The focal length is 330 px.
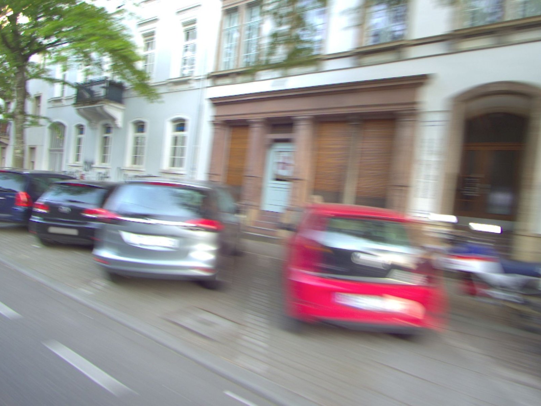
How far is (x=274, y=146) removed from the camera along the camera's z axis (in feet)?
37.8

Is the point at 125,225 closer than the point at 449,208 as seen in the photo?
Yes

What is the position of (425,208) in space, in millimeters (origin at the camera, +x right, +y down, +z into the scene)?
(3872, 145, 8261)

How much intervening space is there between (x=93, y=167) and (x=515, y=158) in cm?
1738

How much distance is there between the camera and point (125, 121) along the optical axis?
1579 centimetres

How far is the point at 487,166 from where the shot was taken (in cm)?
889

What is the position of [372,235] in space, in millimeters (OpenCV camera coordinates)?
(1207, 367, 3919)

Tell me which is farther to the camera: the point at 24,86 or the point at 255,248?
the point at 24,86

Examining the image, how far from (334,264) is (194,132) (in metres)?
10.8

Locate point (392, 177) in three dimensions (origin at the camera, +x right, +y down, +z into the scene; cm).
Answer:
(331, -67, 905)

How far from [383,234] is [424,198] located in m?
5.37

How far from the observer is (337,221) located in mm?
3689

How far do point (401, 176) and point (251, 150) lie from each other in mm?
5038

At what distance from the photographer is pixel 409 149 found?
847 cm

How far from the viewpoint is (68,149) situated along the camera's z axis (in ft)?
61.6

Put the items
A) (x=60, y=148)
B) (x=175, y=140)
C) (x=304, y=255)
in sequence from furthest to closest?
(x=60, y=148)
(x=175, y=140)
(x=304, y=255)

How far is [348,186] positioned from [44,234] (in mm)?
7406

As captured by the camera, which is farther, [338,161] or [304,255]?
[338,161]

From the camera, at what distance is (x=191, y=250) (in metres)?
4.52

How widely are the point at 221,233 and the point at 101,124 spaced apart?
14921mm

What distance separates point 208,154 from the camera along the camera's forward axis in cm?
1263

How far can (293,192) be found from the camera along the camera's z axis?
1031 centimetres

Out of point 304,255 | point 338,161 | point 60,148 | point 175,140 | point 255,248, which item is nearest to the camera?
point 304,255
